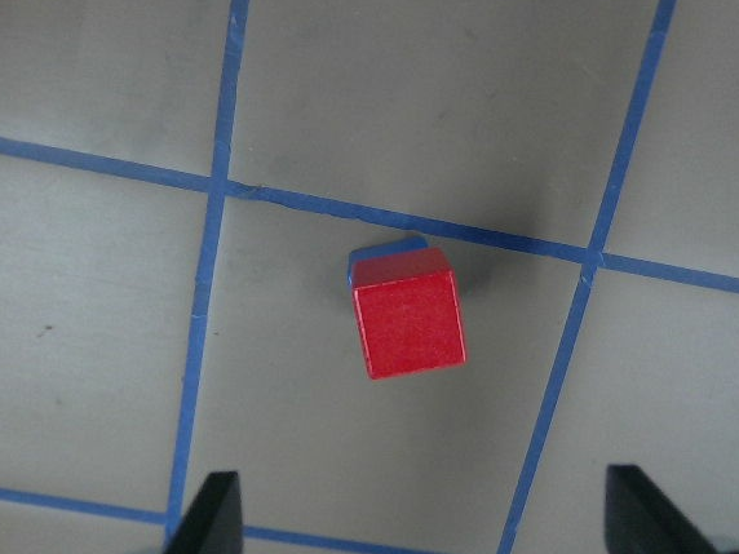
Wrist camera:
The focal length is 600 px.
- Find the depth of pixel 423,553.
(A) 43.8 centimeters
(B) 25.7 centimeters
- (A)
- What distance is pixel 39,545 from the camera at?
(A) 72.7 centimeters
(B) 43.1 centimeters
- (B)
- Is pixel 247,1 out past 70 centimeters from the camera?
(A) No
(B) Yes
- (A)
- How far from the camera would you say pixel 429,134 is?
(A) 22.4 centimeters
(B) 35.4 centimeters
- (B)
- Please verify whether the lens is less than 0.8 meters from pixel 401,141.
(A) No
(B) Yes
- (B)
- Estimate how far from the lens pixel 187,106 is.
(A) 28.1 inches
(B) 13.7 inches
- (B)
